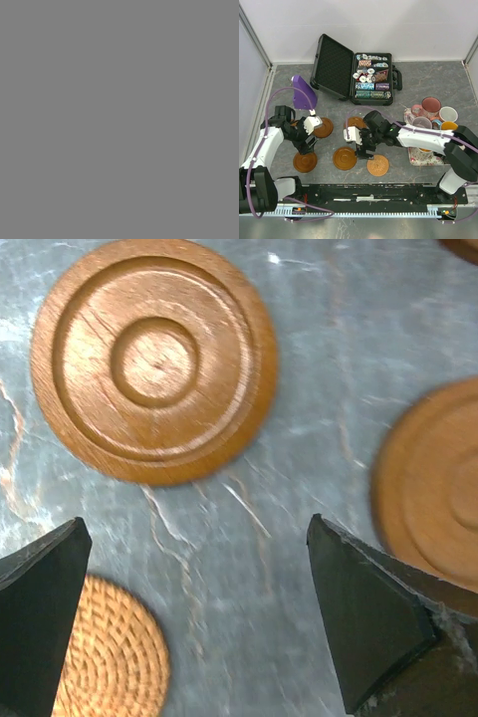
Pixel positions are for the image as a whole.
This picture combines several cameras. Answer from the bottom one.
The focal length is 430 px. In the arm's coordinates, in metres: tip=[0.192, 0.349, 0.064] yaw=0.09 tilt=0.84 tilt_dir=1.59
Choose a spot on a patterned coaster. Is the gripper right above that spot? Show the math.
Patterned coaster: at (114, 651)
Where the gripper would land: (189, 508)
Offset right in the image ≈ -0.035 m
Offset up in the image ≈ -0.068 m
Image right, in the arm's axes = (cos(yaw), sin(yaw)) = (cos(0.09), sin(0.09)) = (0.996, 0.090)
Image up, in the arm's axes = (-sin(yaw), cos(yaw)) = (-0.090, 0.996)
Move = offset right × image right + offset up × image up = -0.035 × (0.996, 0.090) + (-0.068) × (-0.090, 0.996) = (-0.029, -0.071) m
Goal = tip + move = (0.192, 0.349) + (-0.029, -0.071) = (0.163, 0.278) m
Length of the move = √((-0.029)² + (-0.071)²) = 0.077 m
Lined up (within 0.02 m)? 0.077 ≥ 0.02, so no
